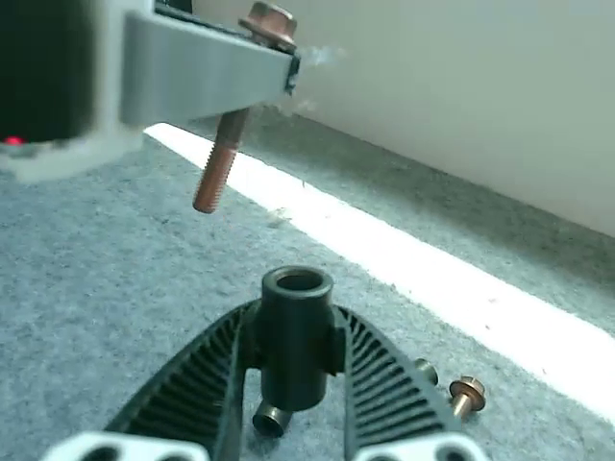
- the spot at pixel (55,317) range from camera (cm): 27.8
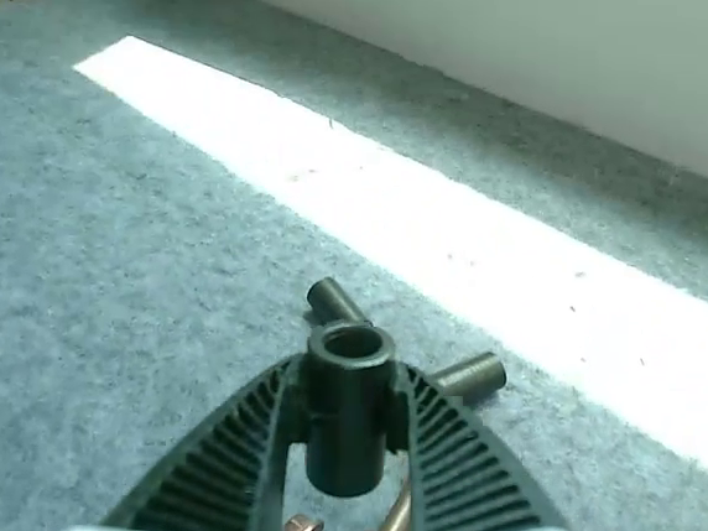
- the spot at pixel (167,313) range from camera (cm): 27.5
